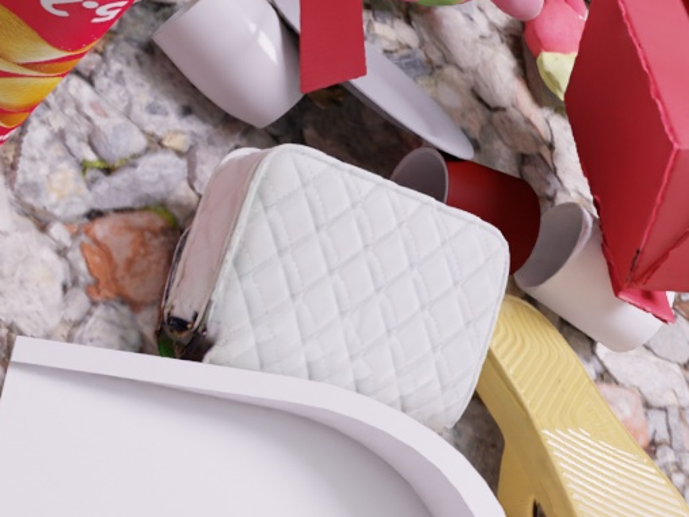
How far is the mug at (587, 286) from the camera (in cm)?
91.6
